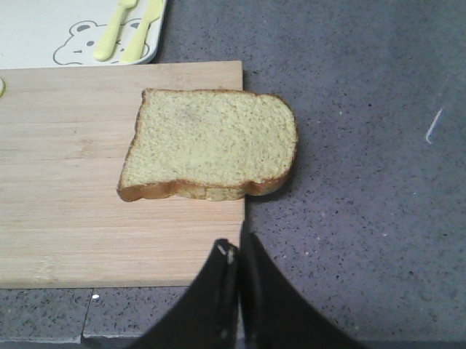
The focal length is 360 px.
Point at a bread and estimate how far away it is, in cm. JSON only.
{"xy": [211, 145], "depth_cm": 30.0}
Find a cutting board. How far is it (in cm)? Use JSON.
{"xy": [70, 234], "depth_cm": 27.7}
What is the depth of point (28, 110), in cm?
36.0
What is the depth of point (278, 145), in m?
0.295
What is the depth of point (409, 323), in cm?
24.0
